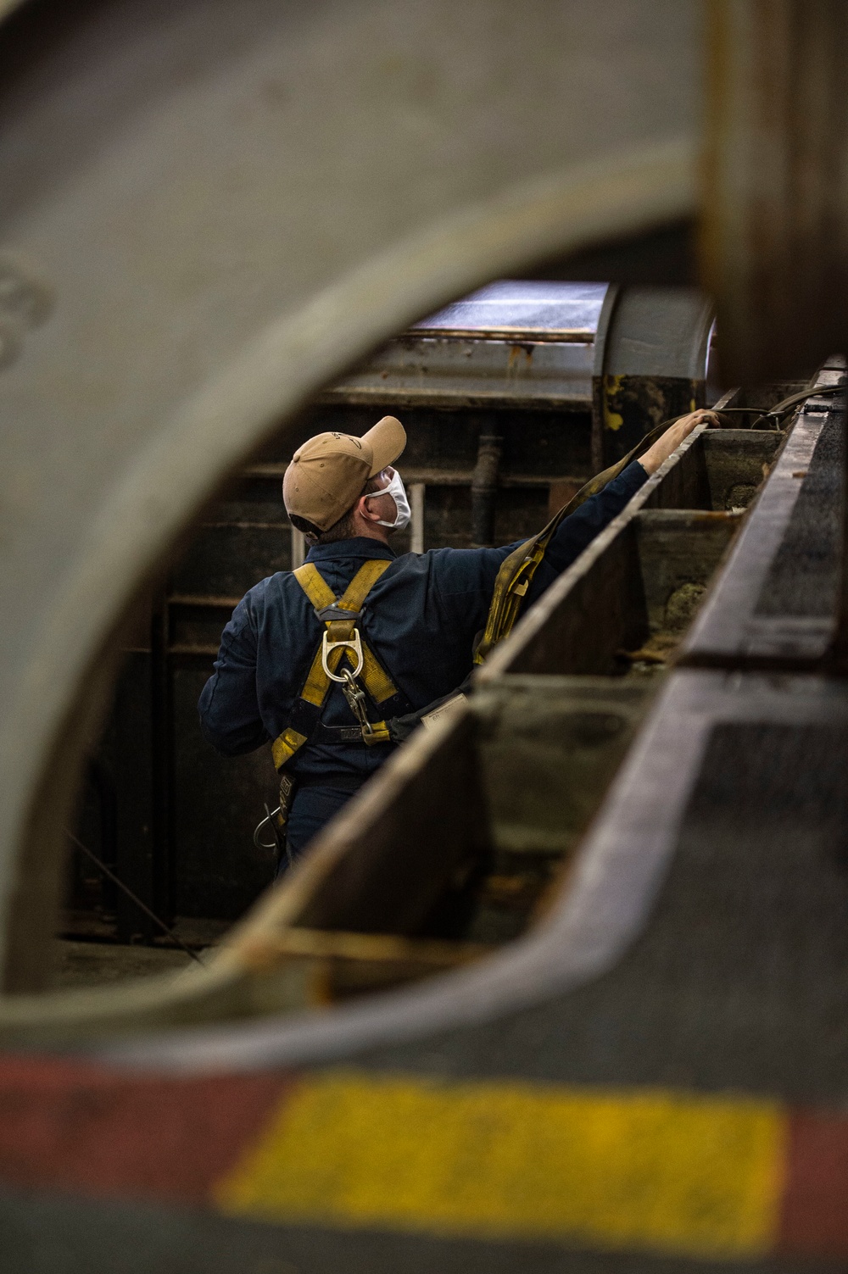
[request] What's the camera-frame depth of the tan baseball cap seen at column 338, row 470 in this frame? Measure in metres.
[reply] I'd estimate 3.68 meters.
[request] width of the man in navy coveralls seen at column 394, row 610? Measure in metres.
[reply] Close to 0.47 meters.
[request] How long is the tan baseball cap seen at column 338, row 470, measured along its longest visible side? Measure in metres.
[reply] It measures roughly 0.25 meters.
